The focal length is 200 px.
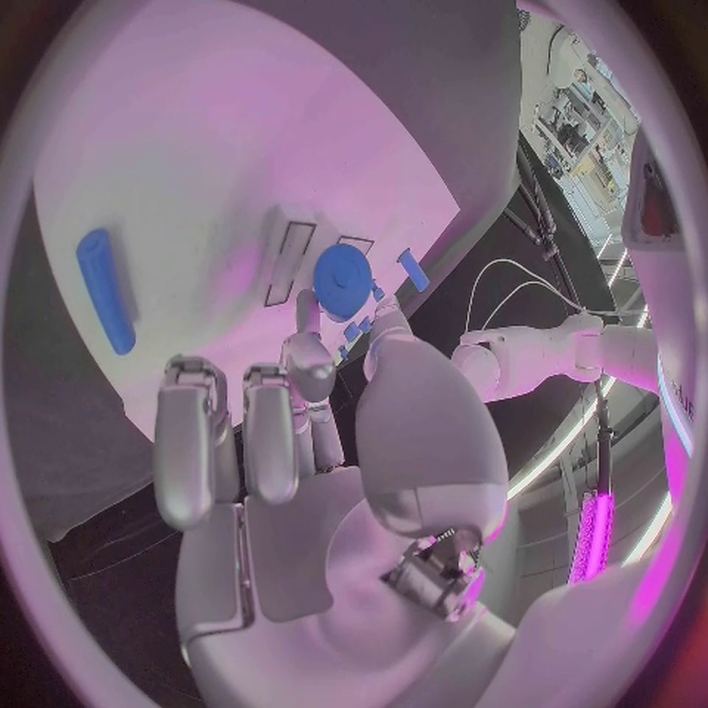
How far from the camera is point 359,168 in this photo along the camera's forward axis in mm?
103

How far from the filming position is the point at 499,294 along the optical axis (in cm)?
56.6

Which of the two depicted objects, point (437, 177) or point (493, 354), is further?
point (493, 354)

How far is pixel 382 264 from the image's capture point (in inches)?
8.66

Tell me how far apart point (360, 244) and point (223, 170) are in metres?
0.094

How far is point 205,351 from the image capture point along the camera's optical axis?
0.127 meters

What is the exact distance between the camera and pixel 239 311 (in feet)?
0.418

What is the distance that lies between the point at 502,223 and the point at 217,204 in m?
0.773

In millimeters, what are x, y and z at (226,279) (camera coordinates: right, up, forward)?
(-70, 34, 101)

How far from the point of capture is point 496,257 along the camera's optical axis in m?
0.541

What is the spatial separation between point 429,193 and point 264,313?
7.29 inches

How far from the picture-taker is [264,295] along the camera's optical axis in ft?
0.397

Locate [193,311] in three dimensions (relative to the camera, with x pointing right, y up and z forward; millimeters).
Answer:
(-91, 20, 98)

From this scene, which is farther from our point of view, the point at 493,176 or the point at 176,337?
the point at 493,176

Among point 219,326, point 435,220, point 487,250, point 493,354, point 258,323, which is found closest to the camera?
point 219,326

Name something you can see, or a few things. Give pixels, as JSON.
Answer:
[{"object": "round blue disc", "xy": [342, 275]}, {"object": "blue peg", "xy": [105, 288]}]

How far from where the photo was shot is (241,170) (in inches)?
2.54

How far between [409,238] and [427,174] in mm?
73
